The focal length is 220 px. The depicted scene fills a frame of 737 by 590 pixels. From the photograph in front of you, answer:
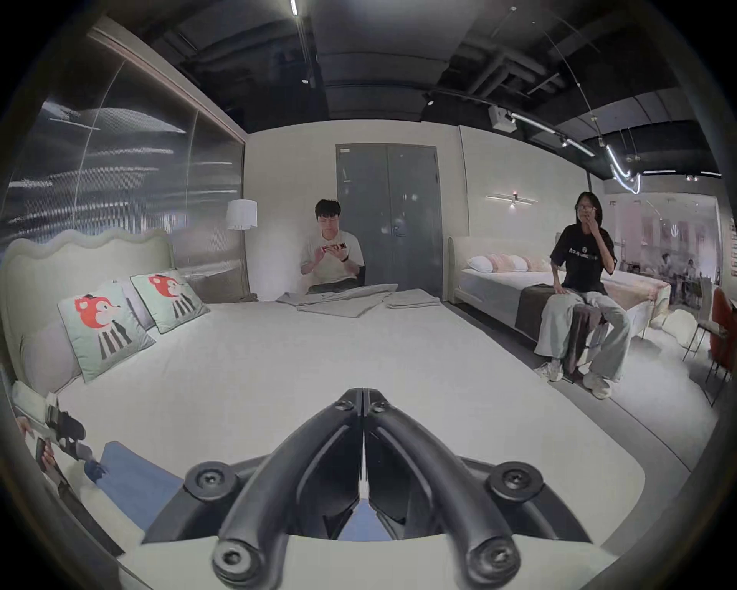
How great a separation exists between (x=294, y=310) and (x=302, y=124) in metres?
2.945

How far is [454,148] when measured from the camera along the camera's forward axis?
2.646 metres

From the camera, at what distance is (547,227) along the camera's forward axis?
9.681ft

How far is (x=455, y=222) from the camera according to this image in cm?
290.5

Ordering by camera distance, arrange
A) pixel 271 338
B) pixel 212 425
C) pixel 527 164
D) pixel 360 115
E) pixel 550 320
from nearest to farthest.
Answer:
pixel 212 425
pixel 271 338
pixel 550 320
pixel 360 115
pixel 527 164

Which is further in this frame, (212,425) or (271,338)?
(271,338)

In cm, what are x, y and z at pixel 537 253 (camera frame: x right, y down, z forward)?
(272.7, -69.3, 280.7)

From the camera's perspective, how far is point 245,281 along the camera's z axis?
8.882ft

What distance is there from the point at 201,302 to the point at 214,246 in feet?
4.116

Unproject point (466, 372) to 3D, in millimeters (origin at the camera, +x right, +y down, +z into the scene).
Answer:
(255, 197, 508)

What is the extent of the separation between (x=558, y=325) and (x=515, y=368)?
929 millimetres

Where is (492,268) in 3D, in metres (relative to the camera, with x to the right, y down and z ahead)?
(1.534, -0.341, 2.420)

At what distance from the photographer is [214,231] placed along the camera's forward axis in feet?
6.569

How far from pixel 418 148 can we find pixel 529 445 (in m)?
3.403

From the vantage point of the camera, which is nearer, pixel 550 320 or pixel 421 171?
pixel 550 320

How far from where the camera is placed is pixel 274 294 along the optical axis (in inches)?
114.02

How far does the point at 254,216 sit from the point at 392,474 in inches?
101.47

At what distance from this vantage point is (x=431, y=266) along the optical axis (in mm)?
3038

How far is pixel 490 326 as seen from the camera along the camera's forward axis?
2.071 metres

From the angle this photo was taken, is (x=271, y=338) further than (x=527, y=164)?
No

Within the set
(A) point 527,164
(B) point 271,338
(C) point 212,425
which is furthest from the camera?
(A) point 527,164

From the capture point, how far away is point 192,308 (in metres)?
1.023

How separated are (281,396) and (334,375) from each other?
14.8cm
